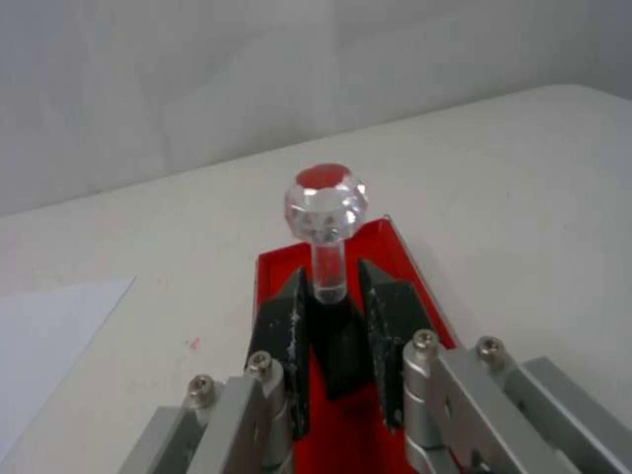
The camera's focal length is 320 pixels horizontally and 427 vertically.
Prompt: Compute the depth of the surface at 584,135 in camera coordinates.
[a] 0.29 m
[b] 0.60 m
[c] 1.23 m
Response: [a]

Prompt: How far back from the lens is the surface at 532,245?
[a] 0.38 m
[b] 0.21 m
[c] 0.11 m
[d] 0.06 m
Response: [b]

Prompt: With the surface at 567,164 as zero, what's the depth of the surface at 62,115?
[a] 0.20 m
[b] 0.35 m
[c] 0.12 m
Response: [c]

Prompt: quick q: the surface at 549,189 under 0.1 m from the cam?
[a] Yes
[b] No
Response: [b]

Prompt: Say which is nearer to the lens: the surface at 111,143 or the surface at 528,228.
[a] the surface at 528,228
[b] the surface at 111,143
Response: [a]

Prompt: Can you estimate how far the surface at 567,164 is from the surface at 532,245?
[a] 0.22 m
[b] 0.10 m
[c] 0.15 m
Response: [b]

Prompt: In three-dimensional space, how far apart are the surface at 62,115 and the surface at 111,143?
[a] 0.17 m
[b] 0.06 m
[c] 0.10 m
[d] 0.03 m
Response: [b]

